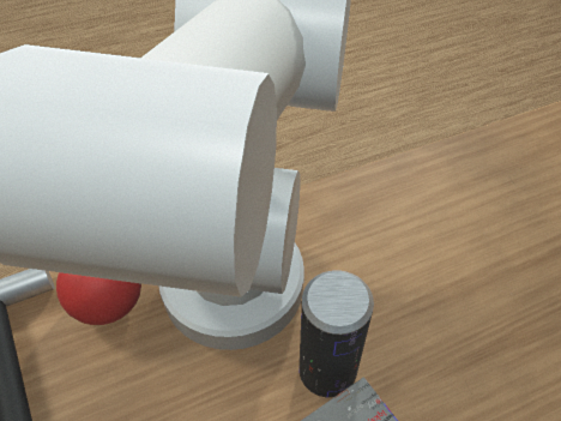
How far back is the point at x=277, y=329 relative to the can located at x=333, y=331, as seen by the camera (cm)?

13.0 cm.

What distance separates the point at x=68, y=288 from the camera (cm)?

51.0 cm.

the depth at the point at x=472, y=179 (cm)?

66.5 cm.

Does the point at x=115, y=397 sit beyond the 30 cm mark from the camera?

Yes.

Between the point at x=205, y=155 and the point at x=470, y=71, which is further from where the shot was taken?

The point at x=470, y=71.

Give the 3D distance separating the point at x=68, y=288 and the can located at x=333, y=331. (Unit: cm)

24.5 cm.

The point at x=336, y=354 — depth (cm)?

43.1 cm.

What distance separates the point at x=472, y=179 from the point at x=277, y=329 (cm)?

30.1 cm.

